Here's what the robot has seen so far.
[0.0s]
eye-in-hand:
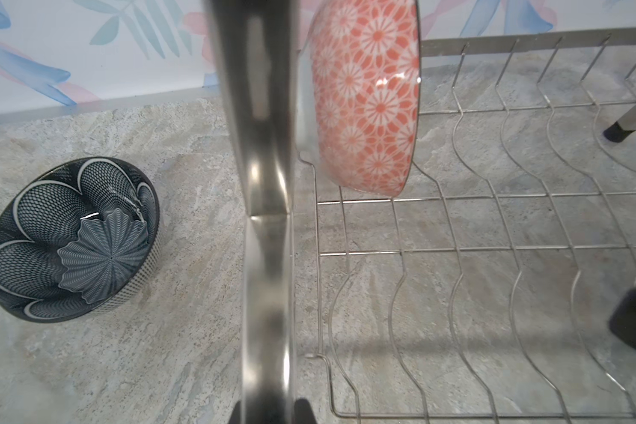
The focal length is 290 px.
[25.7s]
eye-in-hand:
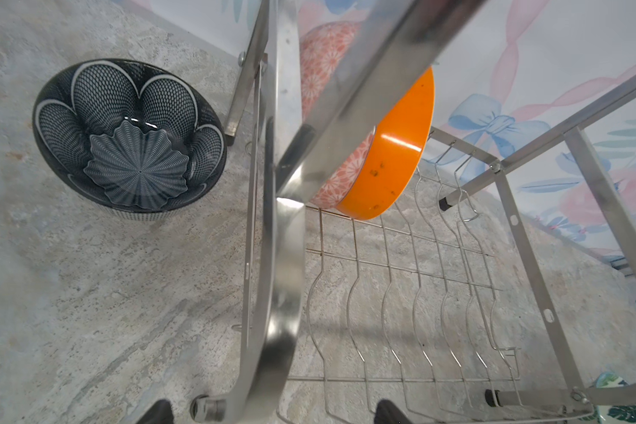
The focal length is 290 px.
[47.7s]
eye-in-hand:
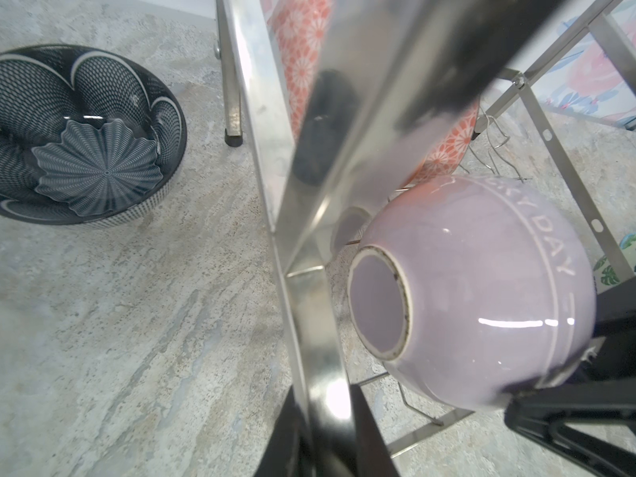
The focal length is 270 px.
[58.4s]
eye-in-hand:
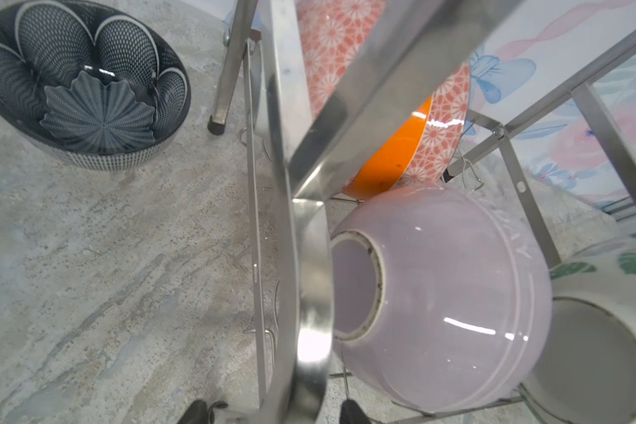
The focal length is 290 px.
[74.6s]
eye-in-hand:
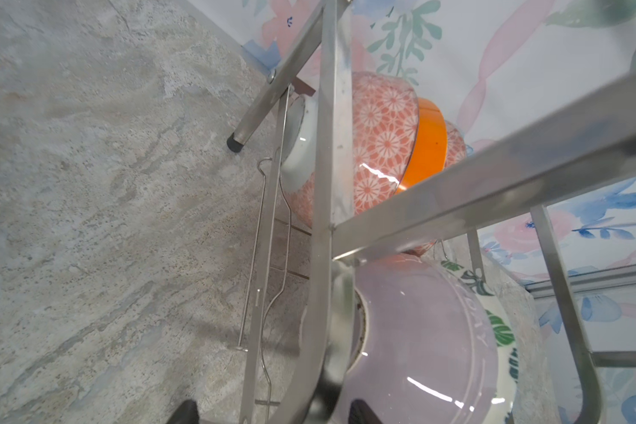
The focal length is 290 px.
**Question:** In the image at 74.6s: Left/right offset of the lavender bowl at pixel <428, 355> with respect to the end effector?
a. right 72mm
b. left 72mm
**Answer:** a

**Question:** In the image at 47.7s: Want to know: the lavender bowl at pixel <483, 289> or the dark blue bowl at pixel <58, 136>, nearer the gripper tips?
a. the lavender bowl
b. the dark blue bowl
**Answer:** a

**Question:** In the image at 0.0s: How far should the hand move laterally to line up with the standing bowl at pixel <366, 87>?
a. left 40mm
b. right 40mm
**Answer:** b

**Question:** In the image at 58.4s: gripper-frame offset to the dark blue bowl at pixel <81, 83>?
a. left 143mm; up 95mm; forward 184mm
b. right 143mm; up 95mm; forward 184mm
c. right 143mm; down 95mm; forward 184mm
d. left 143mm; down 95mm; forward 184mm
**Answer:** a

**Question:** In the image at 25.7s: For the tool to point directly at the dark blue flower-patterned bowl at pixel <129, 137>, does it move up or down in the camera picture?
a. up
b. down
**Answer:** a

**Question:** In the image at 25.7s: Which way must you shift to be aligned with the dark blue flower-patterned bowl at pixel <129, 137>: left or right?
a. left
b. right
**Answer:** a

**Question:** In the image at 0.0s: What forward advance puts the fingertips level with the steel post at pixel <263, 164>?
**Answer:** 6mm

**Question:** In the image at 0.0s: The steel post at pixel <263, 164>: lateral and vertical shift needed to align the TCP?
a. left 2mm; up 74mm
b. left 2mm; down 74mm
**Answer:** a

